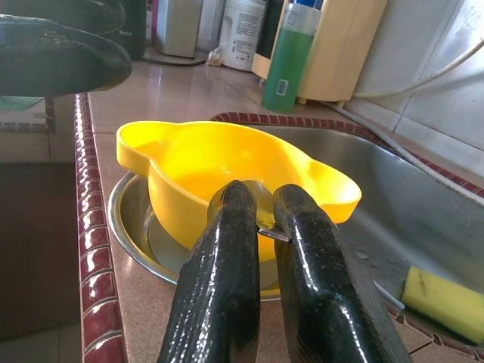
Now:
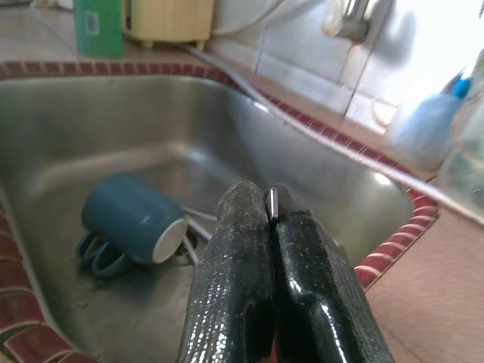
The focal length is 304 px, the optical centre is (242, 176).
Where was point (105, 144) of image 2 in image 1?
hidden
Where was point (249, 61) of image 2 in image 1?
[387, 122]
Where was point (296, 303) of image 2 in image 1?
on the gripper
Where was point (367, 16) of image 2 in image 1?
out of view
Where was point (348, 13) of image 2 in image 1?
out of view
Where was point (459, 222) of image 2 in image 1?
out of view
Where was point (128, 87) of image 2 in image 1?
[296, 136]
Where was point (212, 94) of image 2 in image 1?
[359, 147]
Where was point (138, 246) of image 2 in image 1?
hidden
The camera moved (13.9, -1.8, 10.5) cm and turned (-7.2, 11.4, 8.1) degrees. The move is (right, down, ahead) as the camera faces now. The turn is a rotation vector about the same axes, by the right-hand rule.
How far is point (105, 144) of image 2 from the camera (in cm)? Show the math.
Match in image 1: hidden, so can't triangulate
Depth ≈ 45.7 cm
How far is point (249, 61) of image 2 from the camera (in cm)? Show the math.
Match in image 1: (387, 122)
Lens distortion: small
Corrected for the turn = (387, 122) rotated by (7.2, -11.4, -8.1) degrees = (311, 71)
Shift in x = 311 - 249 = 62 px
Pixels from centre = 311 - 242 = 69 px
Depth = (focal length * move right - pixels from centre * move ahead) / shift = (304 * 13.9 - 69 * 10.5) / 62 = (4225.6 - 724.5) / 62 = 3501.1 / 62 = 56.5 cm
